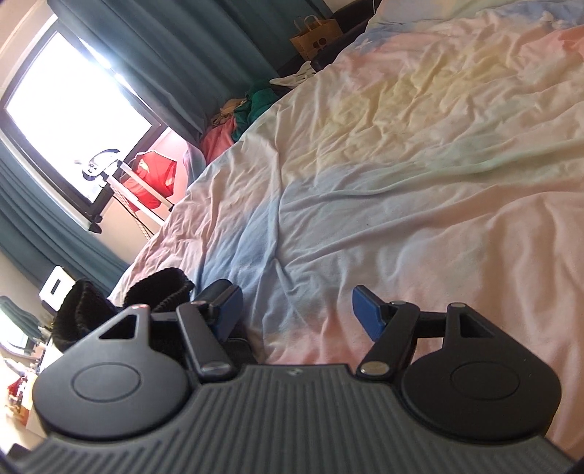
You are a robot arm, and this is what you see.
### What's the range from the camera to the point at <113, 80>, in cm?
Approximately 127.4 centimeters

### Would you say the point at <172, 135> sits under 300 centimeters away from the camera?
Yes

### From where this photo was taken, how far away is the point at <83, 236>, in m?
Approximately 1.476 meters

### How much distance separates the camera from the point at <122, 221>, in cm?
Approximately 161.5 centimeters

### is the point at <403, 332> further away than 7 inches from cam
No

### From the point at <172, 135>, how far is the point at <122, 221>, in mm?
Approximately 697 millimeters

